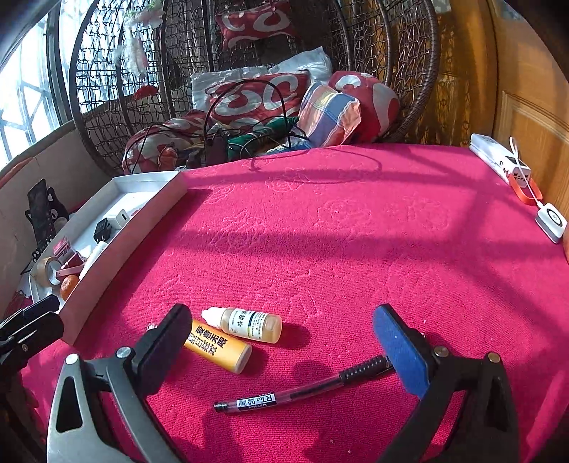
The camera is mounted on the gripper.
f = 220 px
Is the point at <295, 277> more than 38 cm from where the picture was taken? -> No.
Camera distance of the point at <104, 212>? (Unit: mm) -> Depth: 350 mm.
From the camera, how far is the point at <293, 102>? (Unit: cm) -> It's about 63.8 cm away.
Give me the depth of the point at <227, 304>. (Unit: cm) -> 17.3 cm or so.
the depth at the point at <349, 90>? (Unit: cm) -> Maybe 32.8 cm.
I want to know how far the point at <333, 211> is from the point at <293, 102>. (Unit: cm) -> Close to 59.5 cm.
